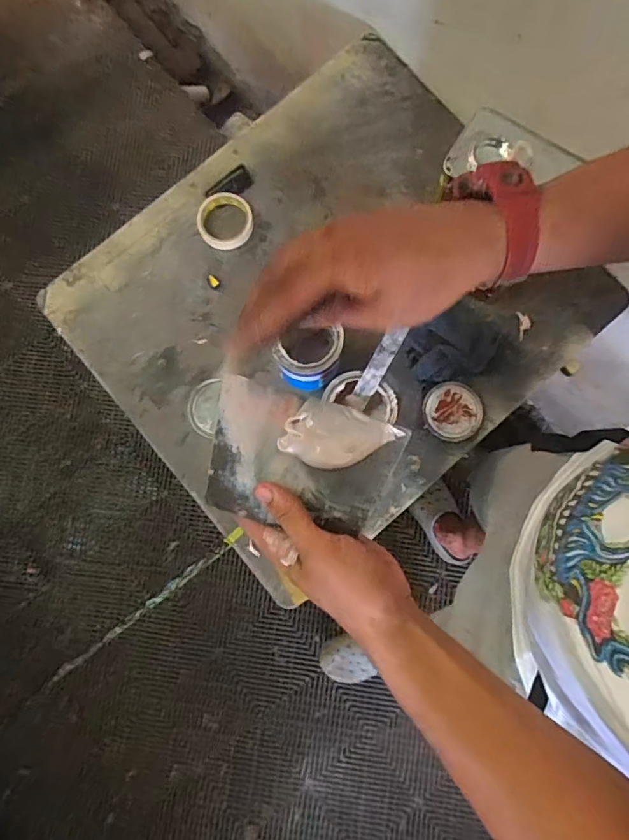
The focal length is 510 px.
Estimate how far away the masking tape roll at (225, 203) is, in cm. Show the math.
Endpoints: (225, 192), (225, 251)
Real size ≈ 10.2 cm
Size in the image = 251 - 192 = 59 px
Depth = focal length · real size / size in the image = 510 · 10.2 / 59 = 88.2 cm
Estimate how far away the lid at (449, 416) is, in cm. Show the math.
Endpoints: (421, 411), (484, 411)
Real size ≈ 10.1 cm
Size in the image = 484 - 421 = 63 px
Depth = focal length · real size / size in the image = 510 · 10.1 / 63 = 81.8 cm
